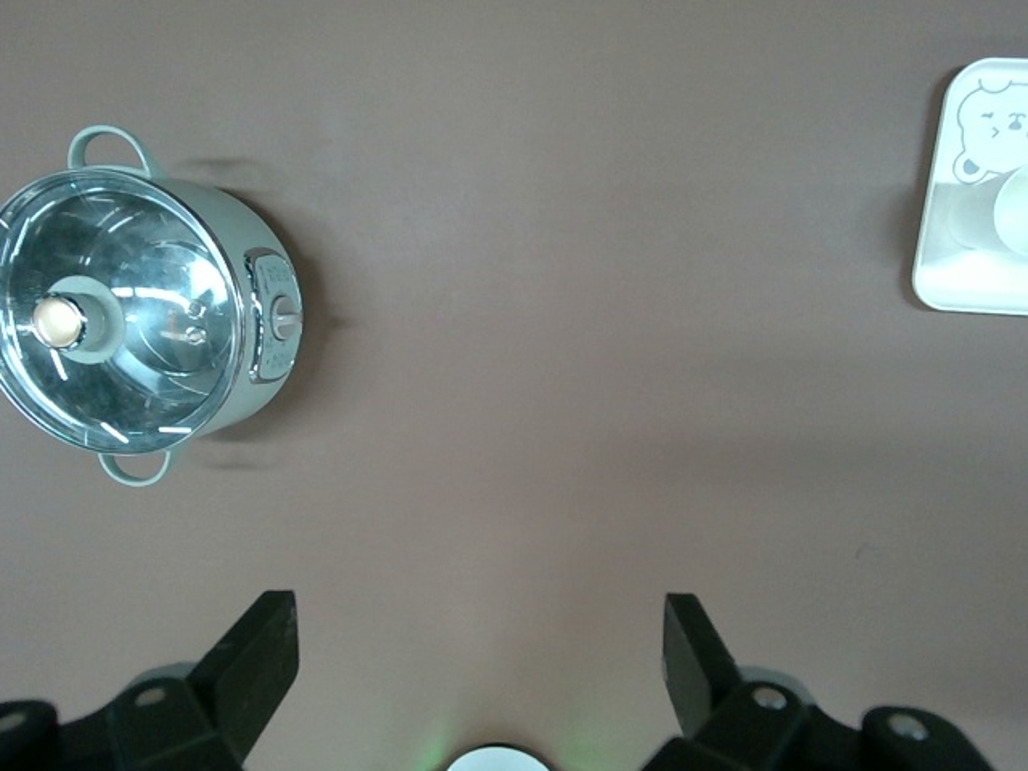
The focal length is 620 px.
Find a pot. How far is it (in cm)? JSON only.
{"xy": [151, 309], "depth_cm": 59.8}
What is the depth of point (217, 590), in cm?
71.1
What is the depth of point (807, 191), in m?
0.584
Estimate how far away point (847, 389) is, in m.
0.615
